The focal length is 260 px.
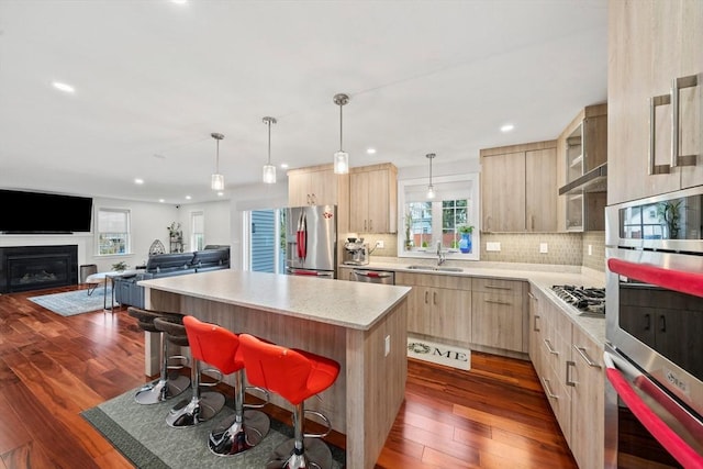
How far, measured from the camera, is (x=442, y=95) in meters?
2.15

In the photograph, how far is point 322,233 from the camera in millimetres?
4137

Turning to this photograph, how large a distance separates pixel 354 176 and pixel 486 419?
3.48m

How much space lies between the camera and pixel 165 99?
223cm

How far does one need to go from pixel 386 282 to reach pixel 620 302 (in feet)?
8.82

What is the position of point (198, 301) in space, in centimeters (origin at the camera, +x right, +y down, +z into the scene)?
(-153, 67, 264)

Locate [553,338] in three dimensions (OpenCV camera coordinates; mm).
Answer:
(1471, 761, 1932)

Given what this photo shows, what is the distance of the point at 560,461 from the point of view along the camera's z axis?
1.64 m

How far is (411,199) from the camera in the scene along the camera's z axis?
14.1 ft

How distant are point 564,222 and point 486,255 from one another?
1.05 m

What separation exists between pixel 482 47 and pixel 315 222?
3.06 meters

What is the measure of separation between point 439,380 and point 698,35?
2662 mm

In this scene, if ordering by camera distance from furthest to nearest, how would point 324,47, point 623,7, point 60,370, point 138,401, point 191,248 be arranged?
point 191,248
point 60,370
point 138,401
point 324,47
point 623,7

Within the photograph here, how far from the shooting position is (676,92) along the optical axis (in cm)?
72

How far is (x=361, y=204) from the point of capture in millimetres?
4305

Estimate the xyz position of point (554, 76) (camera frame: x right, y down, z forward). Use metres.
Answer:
(1.45, -1.13, 1.89)

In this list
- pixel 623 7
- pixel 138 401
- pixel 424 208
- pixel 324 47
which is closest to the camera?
pixel 623 7

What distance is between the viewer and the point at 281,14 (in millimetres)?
1374

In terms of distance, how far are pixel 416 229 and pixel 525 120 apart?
206cm

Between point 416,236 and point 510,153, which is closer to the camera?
point 510,153

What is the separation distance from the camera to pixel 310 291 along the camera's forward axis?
6.94ft

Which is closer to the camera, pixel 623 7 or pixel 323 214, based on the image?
pixel 623 7

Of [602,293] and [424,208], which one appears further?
[424,208]
